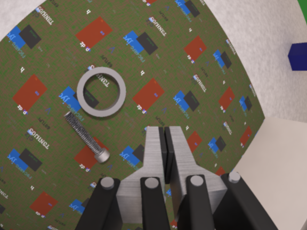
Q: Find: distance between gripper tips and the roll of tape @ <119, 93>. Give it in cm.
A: The gap between the jaw tips and the roll of tape @ <119, 93> is about 27.0 cm.
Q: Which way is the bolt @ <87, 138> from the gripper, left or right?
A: To center on the bolt @ <87, 138>, the arm must translate left.
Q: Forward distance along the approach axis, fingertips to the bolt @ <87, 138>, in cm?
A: In the pointing direction, the distance still to close between the jaws and the bolt @ <87, 138> is 19.2 cm.
